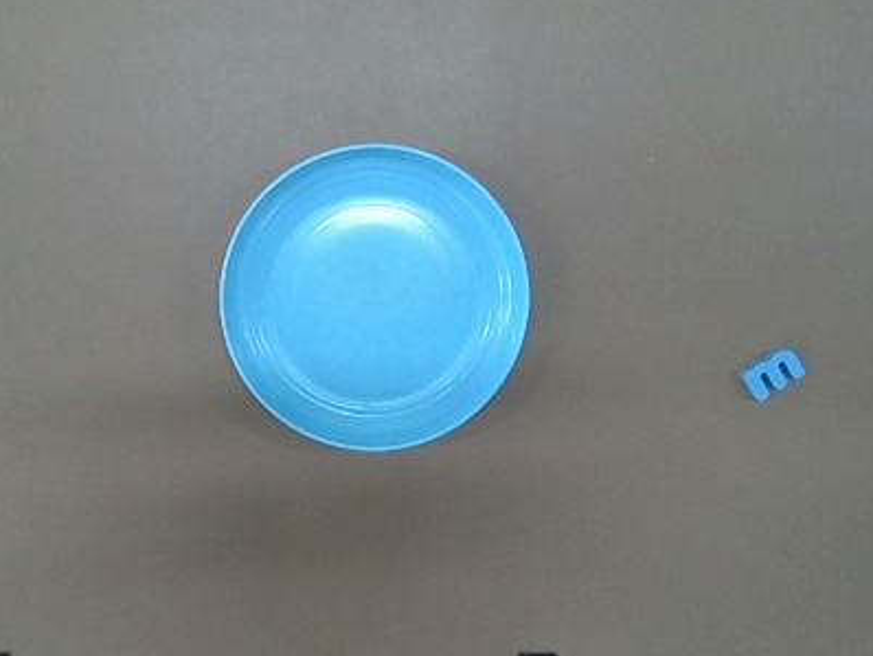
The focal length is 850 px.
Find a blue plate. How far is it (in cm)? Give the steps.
Location: (373, 275)
Edges: (220, 297), (527, 297)
Size in the image = 527 - 220 = 307 px
Physical size ~ 19.5 cm
Depth = focal length * physical size / size in the image = 850 * 19.5 / 307 = 54.0 cm
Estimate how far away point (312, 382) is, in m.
0.566
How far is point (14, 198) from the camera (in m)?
0.558
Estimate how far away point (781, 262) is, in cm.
55.7
